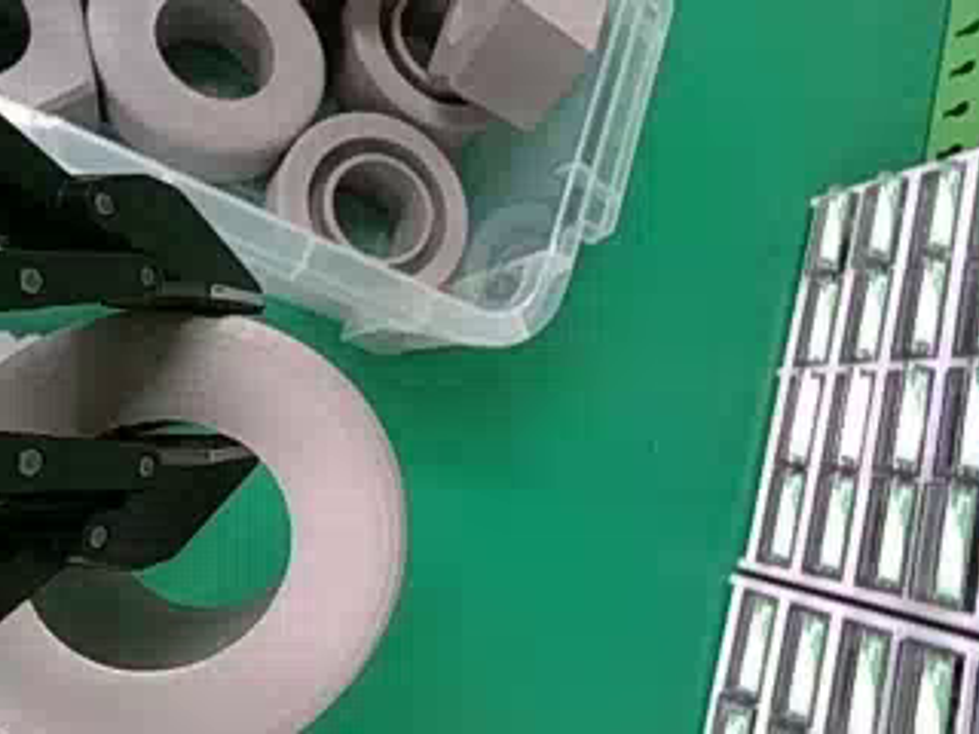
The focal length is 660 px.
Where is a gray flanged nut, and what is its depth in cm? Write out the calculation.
Pixel: (224, 139)
Edges: (105, 91), (322, 91)
Apparent size = 322 - 105 = 217 px
Real size ≈ 9.1 cm
Depth = focal length × real size / apparent size = 660 × 9.1 / 217 = 27.7 cm
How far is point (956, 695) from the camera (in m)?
0.363
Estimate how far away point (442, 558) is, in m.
0.398
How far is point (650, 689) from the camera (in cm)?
47.4
